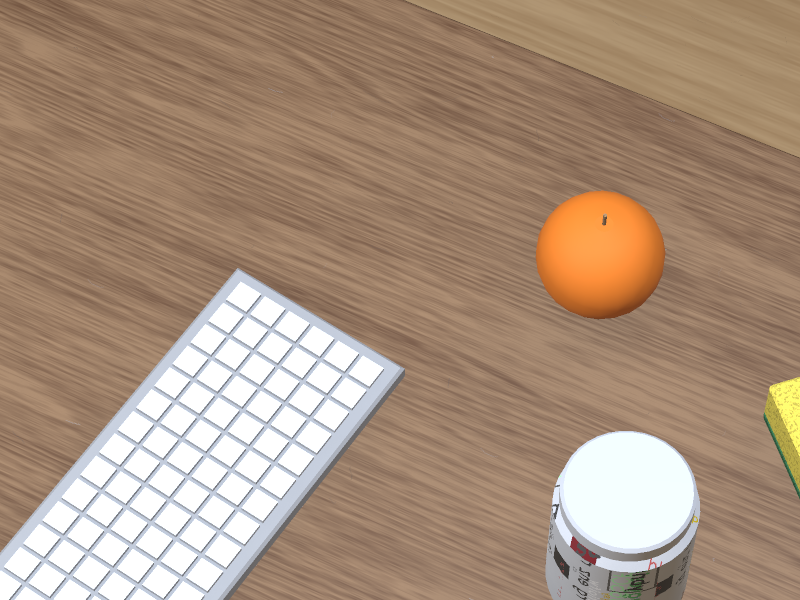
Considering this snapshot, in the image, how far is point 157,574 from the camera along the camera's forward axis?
1887mm

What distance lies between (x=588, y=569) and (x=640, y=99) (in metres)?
0.400

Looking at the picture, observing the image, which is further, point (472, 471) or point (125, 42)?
point (125, 42)

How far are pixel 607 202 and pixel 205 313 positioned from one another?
0.264m

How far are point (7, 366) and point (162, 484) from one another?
139 mm

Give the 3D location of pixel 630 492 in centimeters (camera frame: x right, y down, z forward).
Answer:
(13.3, 11.1, 180.6)

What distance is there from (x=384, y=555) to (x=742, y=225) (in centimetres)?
33.3

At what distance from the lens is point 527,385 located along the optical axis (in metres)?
1.974

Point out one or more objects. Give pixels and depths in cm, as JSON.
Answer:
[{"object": "keyboard", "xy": [203, 457], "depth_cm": 193.1}]

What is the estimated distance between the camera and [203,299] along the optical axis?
2.004 meters

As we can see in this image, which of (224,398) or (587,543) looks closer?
(587,543)

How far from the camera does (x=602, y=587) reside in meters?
1.825

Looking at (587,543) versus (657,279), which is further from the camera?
(657,279)

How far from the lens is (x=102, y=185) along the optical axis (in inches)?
80.60

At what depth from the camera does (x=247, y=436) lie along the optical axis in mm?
1935

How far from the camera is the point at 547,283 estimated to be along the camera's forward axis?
77.41 inches

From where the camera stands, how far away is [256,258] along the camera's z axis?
6.627 feet

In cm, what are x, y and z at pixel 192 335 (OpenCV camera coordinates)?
(-13.1, 2.2, 197.4)
